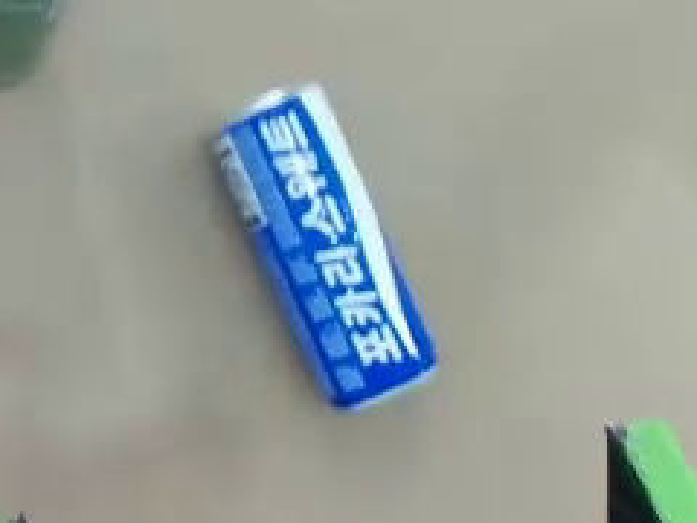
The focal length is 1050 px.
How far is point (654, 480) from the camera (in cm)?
12.0
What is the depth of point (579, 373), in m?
0.508
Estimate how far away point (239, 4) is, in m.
0.485
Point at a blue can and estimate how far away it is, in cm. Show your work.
Pixel: (283, 155)
Edges: (260, 101), (388, 397)
Apparent size = sqrt((388 - 260)^2 + (397 - 101)^2) = 322 px
True size ≈ 13.1 cm
Depth = focal length * true size / apparent size = 1050 * 13.1 / 322 = 42.7 cm
